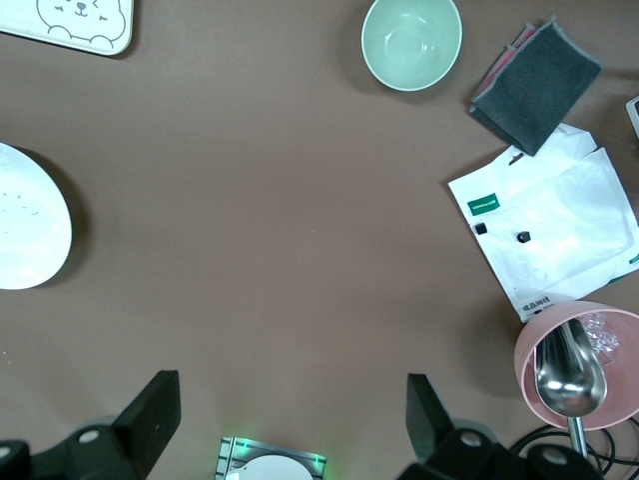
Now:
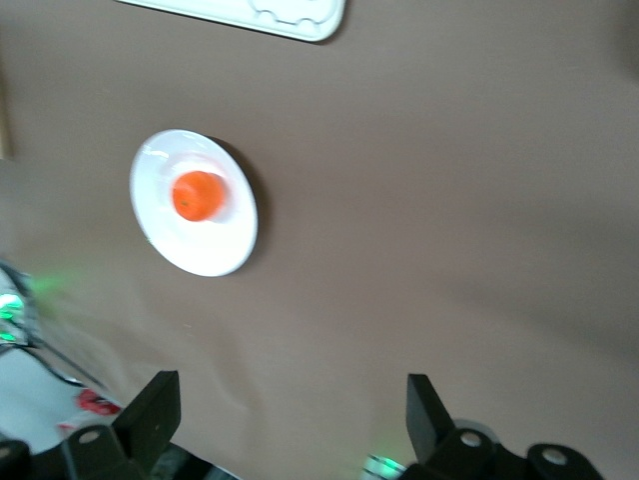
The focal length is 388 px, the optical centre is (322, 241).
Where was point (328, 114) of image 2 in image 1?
[132, 119]
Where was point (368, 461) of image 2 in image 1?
[222, 447]
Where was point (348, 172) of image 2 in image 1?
[157, 170]
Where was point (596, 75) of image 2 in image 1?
[329, 84]
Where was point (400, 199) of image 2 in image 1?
[206, 190]
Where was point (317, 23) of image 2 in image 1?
[110, 40]
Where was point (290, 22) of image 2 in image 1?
[83, 38]
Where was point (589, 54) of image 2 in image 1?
[322, 69]
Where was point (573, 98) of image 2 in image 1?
[318, 101]
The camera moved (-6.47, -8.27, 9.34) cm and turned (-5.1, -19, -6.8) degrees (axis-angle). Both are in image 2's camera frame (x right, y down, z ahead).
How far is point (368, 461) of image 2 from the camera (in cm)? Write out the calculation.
Match in image 1: (222, 447)
Lens distortion: small
Without the rotation = (222, 447) rotated by (5.1, 19, 6.8) degrees = (334, 393)
Shift in y = 393 - 461 = -68 px
Pixels from centre = 393 - 241 = 152 px
Depth = (focal length * move down - pixels from centre * move ahead) / shift = (388 * (-8.27) - 152 * 9.34) / (-68) = (-3208.76 - 1419.68) / (-68) = -4628.44 / (-68) = 68.1 cm
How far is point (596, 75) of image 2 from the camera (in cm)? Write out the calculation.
Match in image 1: (329, 84)
Lens distortion: small
Without the rotation = (329, 84) rotated by (5.1, 19, 6.8) degrees = (490, 39)
Shift in x = 490 - 596 = -106 px
Pixels from centre = 490 - 322 = 168 px
Depth = (focal length * move right - pixels from centre * move ahead) / shift = (388 * (-6.47) - 168 * 9.34) / (-106) = (-2510.36 - 1569.12) / (-106) = -4079.48 / (-106) = 38.5 cm
